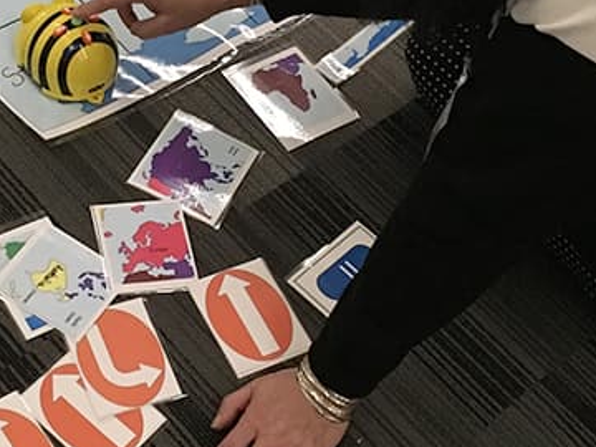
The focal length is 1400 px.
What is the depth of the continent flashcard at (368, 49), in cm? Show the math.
Edges: (328, 80), (407, 22)
Real size: about 11.1 cm
Size in pixels = sqrt((407 - 328)^2 + (80 - 22)^2) = 98 px
Depth = focal length * real size / size in pixels = 1400 * 11.1 / 98 = 158.6 cm
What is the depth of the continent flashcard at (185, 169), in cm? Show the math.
Edges: (150, 144), (237, 192)
Real size: about 10.3 cm
Size in pixels = sqrt((237 - 150)^2 + (192 - 144)^2) = 99 px
Depth = focal length * real size / size in pixels = 1400 * 10.3 / 99 = 145.7 cm
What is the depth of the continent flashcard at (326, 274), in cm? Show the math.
Edges: (363, 224), (305, 300)
Real size: about 9.6 cm
Size in pixels = sqrt((363 - 305)^2 + (300 - 224)^2) = 96 px
Depth = focal length * real size / size in pixels = 1400 * 9.6 / 96 = 140.0 cm
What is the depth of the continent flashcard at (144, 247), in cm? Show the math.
Edges: (97, 244), (191, 244)
Real size: about 9.3 cm
Size in pixels = 191 - 97 = 94 px
Depth = focal length * real size / size in pixels = 1400 * 9.3 / 94 = 138.5 cm
